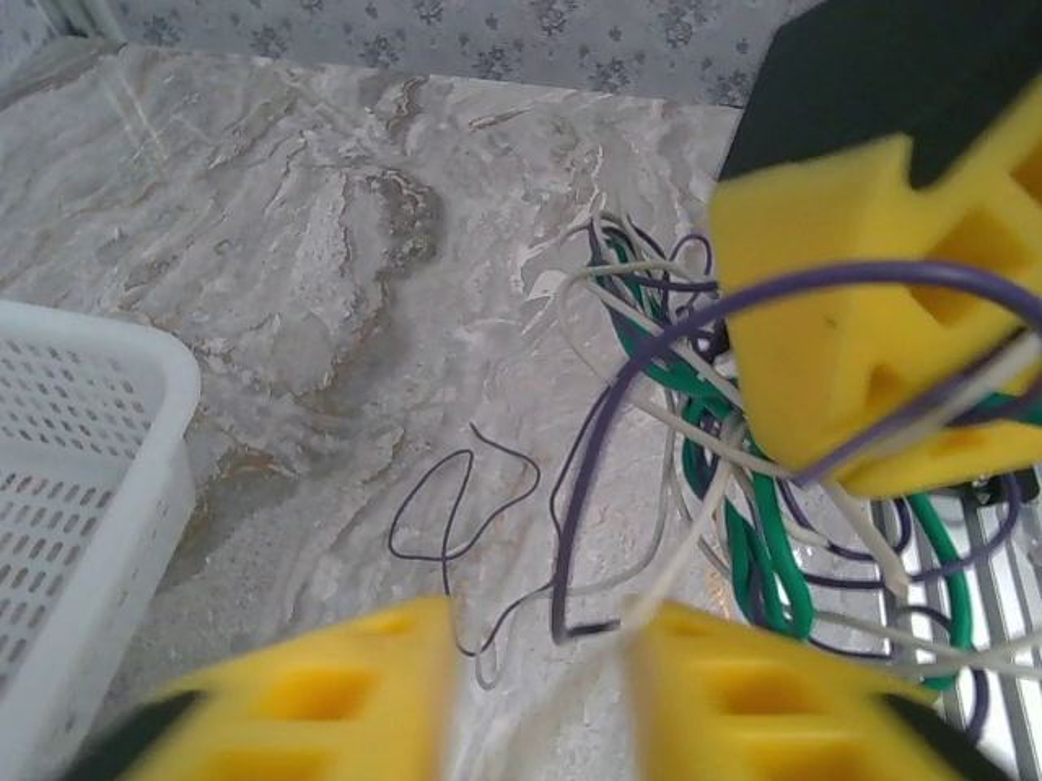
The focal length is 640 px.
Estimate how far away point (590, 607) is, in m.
0.326
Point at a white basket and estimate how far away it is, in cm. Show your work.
Pixel: (100, 394)
Opposite edges: (100, 319), (100, 703)
Size in pixels = 703 - 319 = 384 px
Physical size ≈ 17.5 cm
Depth = focal length · physical size / size in pixels = 640 · 17.5 / 384 = 29.2 cm
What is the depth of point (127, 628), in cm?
29.4
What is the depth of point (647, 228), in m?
0.469
